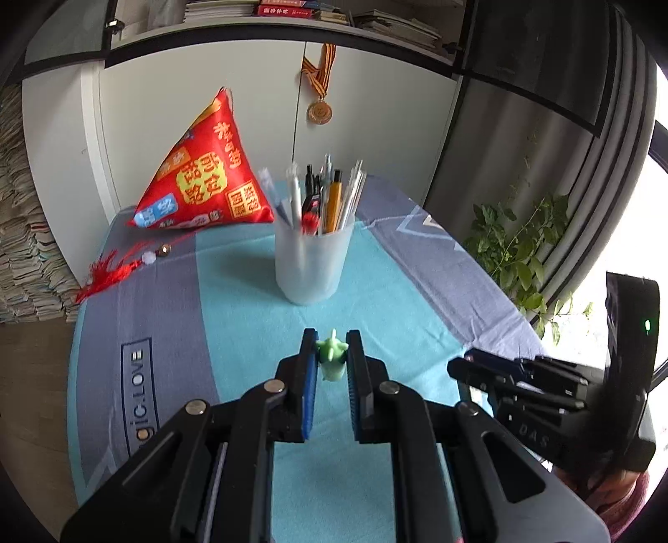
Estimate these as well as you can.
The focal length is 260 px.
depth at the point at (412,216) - 44 cm
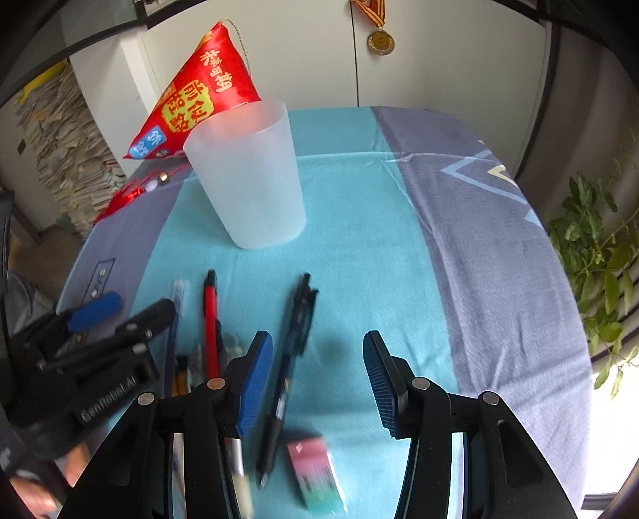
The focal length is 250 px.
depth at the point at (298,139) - 28 cm
